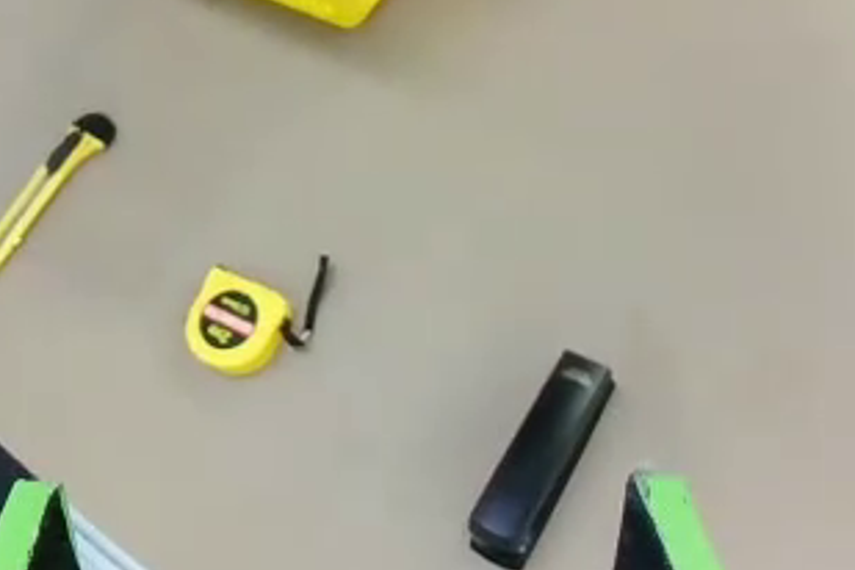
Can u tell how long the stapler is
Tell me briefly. The estimated length of the stapler is 11.6 centimetres.
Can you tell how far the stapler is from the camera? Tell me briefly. From where the picture was taken, the stapler is about 49.5 centimetres away.
